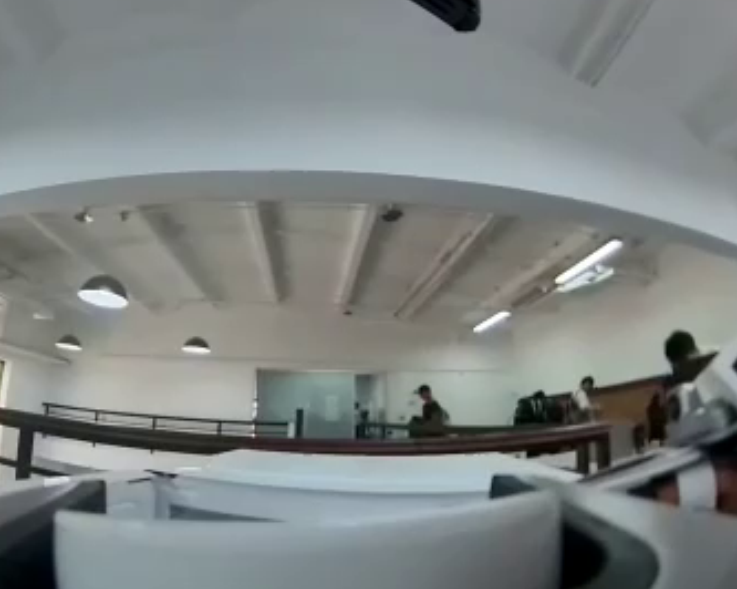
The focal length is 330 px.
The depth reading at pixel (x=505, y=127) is 1.83 meters.
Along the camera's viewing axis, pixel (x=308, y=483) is 0.28 meters out.
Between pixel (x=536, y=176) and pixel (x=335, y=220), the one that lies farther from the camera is pixel (x=335, y=220).
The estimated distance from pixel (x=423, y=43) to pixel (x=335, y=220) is 2.80 meters.
